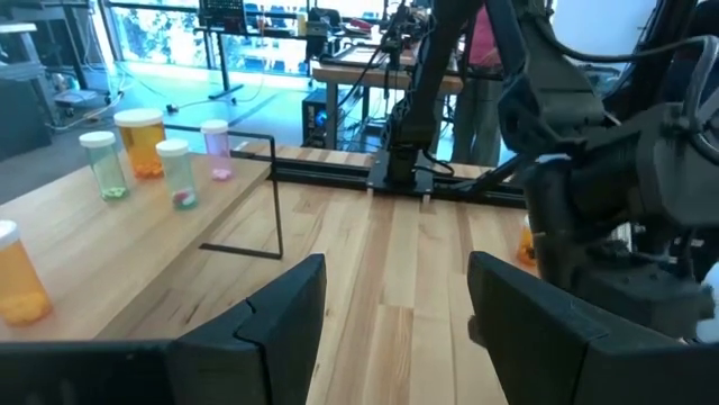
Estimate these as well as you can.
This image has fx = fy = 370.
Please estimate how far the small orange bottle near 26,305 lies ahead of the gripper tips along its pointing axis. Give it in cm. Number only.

8.7

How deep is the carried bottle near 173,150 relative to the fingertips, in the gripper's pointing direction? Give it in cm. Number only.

21.9

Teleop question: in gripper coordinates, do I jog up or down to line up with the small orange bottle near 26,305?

down

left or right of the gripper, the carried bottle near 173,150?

left

